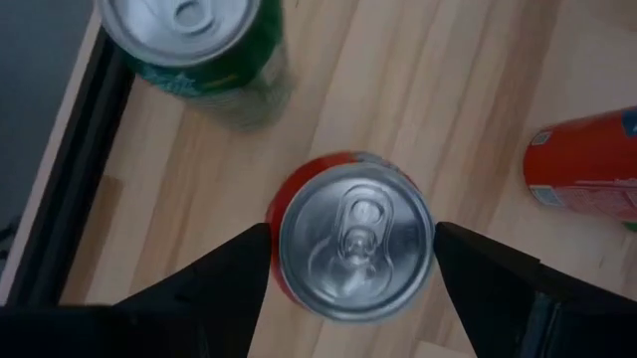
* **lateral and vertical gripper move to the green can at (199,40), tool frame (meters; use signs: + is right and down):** (-0.049, -0.063)
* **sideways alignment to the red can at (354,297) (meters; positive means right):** +0.001
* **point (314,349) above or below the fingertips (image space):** below
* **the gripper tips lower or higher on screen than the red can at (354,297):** higher
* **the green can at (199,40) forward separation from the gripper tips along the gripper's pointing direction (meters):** 0.016
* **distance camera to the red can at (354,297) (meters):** 0.104
